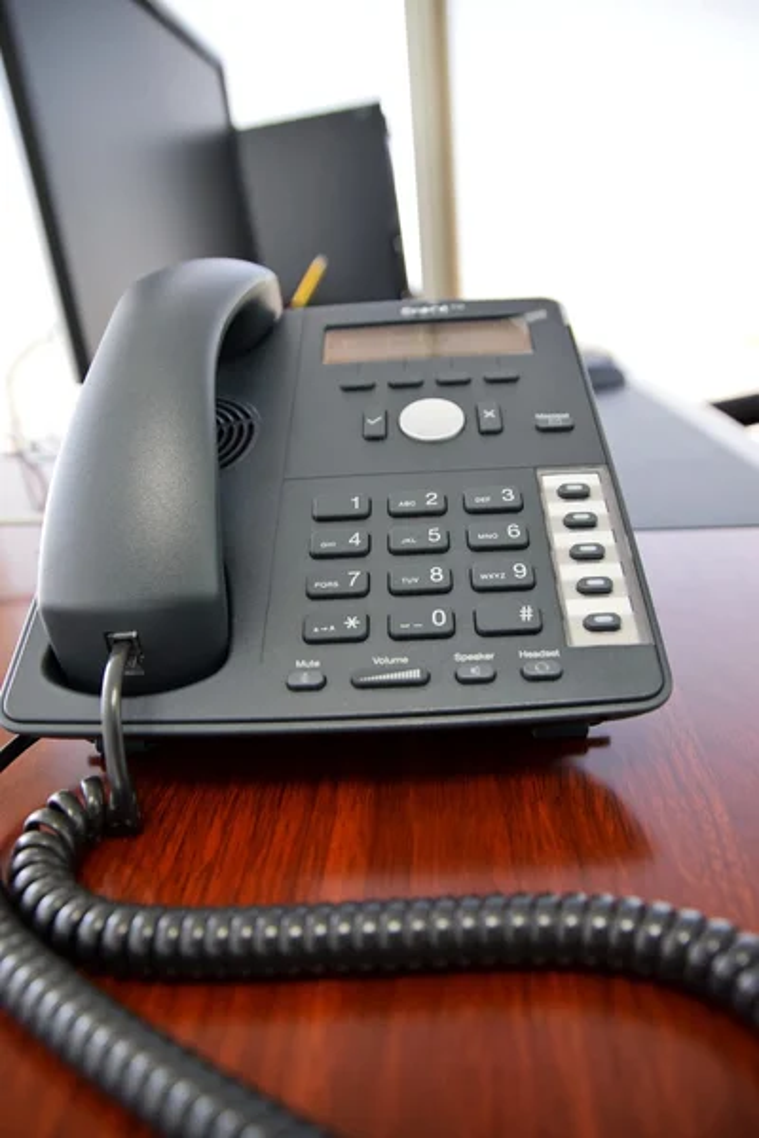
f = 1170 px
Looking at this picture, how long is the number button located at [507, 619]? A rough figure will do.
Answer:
Roughly 2 centimeters.
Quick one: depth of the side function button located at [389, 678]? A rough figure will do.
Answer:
Roughly 37 centimeters.
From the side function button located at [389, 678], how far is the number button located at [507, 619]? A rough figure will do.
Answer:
Roughly 4 centimeters.
